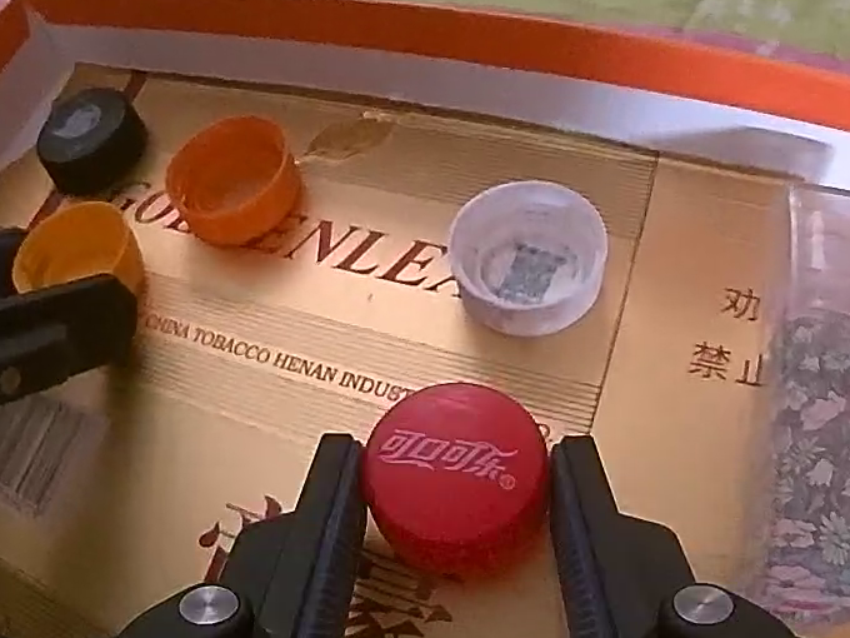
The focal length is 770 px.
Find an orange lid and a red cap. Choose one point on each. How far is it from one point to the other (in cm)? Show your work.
Orange lid: at (230, 183), depth ≈ 17.4 cm
Red cap: at (453, 475), depth ≈ 11.3 cm
Difference across the image ≈ 7.2 cm
Depth difference = 17.4 - 11.3 = 6.1 cm
Straight-line distance = √(difference across the image² + depth difference²) = √(7.2² + 6.1²) = 9.4 cm
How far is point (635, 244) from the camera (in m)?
0.157
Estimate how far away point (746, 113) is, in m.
0.152
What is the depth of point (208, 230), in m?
0.164
